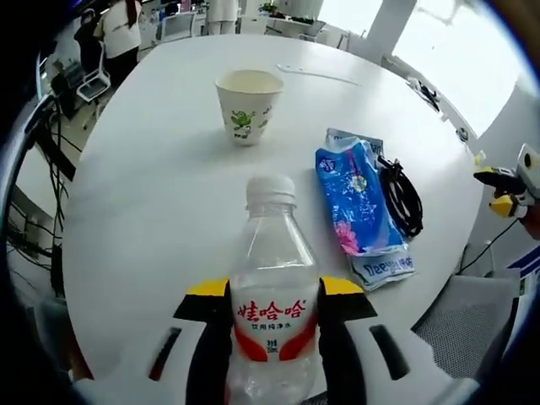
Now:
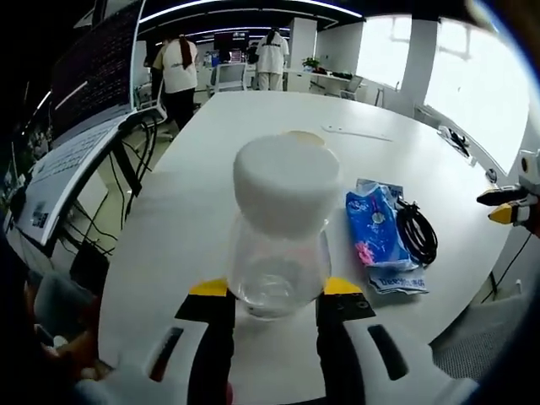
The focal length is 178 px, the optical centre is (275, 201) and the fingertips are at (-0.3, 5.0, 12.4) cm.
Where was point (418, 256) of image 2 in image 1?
[404, 228]
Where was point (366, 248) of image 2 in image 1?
[348, 230]
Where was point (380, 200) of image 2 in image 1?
[361, 160]
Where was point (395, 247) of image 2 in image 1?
[382, 225]
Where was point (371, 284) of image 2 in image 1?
[356, 275]
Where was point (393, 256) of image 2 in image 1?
[381, 237]
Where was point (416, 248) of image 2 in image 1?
[401, 218]
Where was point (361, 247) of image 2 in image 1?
[343, 230]
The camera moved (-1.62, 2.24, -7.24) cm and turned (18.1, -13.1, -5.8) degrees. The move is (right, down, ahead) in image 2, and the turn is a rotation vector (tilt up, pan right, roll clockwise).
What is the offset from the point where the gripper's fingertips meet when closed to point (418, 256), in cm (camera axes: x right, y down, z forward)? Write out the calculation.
Same point in image 1: (404, 228)
Lens distortion: too large to triangulate
Depth: about 19.6 cm
Right of the camera: about 21.9 cm
Down from the camera: about 8.5 cm
Offset = (right, down, depth) - fingertips = (21.9, 8.5, 19.6) - (-0.3, 5.0, 12.4) = (22.2, 3.5, 7.2) cm
Between the fingers? no
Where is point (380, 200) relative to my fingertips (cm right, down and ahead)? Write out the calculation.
Same point in image 1: (361, 160)
Lens distortion: too large to triangulate
Depth: about 23.5 cm
Right of the camera: about 15.7 cm
Down from the camera: about -0.1 cm
Offset = (right, down, depth) - fingertips = (15.7, -0.1, 23.5) - (-0.3, 5.0, 12.4) = (16.0, -5.1, 11.1) cm
Between the fingers? no
